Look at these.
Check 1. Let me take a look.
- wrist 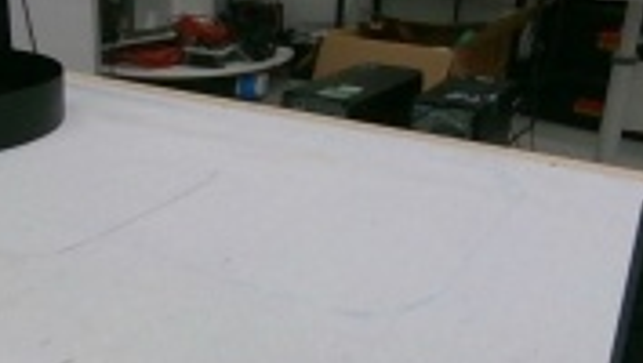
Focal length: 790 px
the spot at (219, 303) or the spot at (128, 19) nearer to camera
the spot at (219, 303)
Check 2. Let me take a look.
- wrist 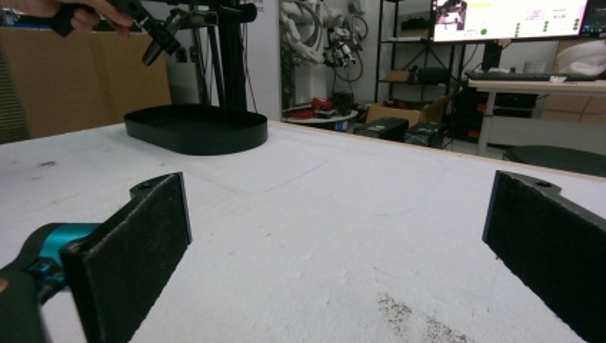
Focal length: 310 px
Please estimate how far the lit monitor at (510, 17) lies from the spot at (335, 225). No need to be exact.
about 5 feet
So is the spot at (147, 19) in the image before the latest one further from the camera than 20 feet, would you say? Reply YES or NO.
NO
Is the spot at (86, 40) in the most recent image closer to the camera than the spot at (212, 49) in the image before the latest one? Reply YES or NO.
YES
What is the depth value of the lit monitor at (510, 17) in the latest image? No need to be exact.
about 5 feet
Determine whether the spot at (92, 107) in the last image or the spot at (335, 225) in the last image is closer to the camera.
the spot at (335, 225) in the last image
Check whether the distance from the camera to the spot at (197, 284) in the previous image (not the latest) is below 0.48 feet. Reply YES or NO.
NO
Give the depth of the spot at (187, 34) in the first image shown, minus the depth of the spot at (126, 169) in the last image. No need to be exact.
9 feet
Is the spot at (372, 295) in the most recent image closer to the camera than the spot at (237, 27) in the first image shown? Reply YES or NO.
YES
